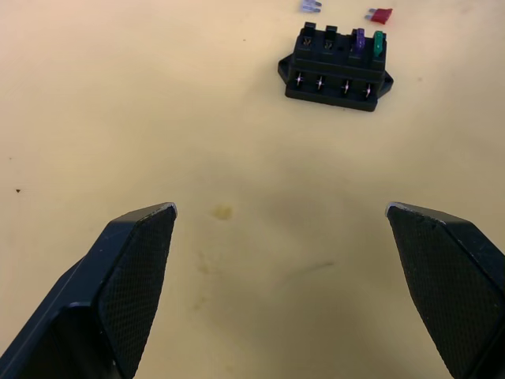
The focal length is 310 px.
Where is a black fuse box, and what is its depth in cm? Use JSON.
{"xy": [334, 69], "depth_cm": 19.8}
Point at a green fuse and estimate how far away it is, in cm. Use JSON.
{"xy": [379, 35], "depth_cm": 19.3}
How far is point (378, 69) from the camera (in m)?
0.193
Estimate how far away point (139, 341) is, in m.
0.072
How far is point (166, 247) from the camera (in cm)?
9.7
